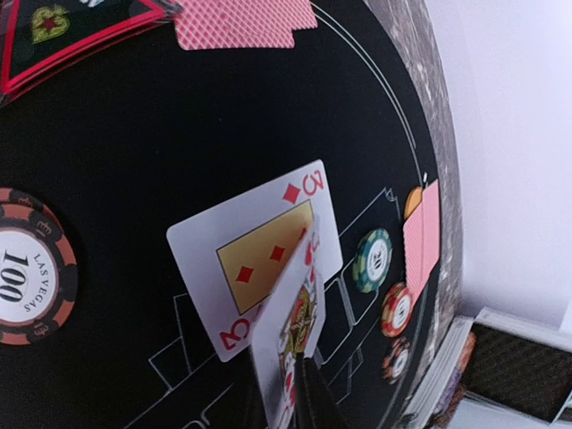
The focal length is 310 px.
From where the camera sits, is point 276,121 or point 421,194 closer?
point 276,121

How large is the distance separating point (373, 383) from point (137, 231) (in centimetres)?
22.4

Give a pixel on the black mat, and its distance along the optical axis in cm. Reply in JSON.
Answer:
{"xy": [134, 161], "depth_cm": 9.0}

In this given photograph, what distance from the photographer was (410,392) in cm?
31.5

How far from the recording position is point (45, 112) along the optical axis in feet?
0.22

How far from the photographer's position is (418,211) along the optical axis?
0.24 meters

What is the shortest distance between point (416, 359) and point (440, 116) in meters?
0.28

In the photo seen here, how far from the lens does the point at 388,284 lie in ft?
0.71

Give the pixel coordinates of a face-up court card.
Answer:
(290, 344)

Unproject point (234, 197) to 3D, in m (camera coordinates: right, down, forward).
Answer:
(-0.017, -0.007, 0.118)

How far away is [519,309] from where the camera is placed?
39.2 centimetres

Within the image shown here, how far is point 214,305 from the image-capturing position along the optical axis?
0.373 feet

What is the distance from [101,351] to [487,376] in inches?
23.51

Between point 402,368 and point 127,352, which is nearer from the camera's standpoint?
point 127,352

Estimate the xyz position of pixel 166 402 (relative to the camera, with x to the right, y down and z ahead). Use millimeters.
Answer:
(-44, 74, 99)

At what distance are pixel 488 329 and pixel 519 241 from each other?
5.77 inches

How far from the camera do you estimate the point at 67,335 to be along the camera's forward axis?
0.07m

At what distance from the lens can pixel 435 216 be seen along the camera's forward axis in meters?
0.28

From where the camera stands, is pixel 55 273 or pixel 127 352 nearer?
pixel 55 273
